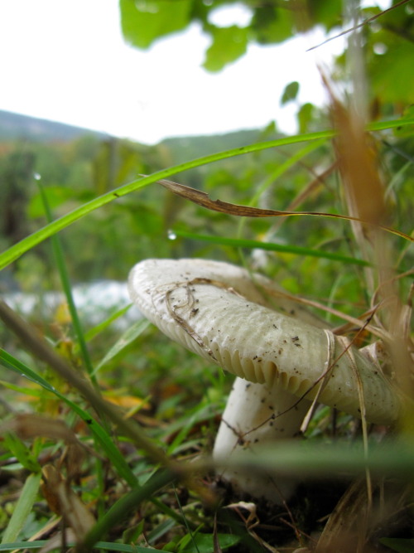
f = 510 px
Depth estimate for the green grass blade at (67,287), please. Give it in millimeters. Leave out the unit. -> 198
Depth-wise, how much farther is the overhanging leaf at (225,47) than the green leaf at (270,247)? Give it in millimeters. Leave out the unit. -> 124
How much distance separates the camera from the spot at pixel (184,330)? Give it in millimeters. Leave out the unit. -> 159
